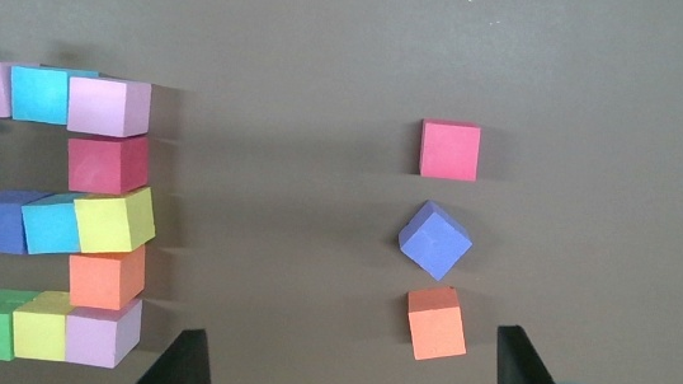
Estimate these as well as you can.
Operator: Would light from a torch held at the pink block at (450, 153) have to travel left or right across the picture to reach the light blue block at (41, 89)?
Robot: left
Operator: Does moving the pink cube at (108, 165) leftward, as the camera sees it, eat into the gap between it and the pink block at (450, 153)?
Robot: no
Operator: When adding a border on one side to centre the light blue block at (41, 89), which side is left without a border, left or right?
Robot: right
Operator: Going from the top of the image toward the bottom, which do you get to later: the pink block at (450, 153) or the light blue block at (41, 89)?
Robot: the pink block
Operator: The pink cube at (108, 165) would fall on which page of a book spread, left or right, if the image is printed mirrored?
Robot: right
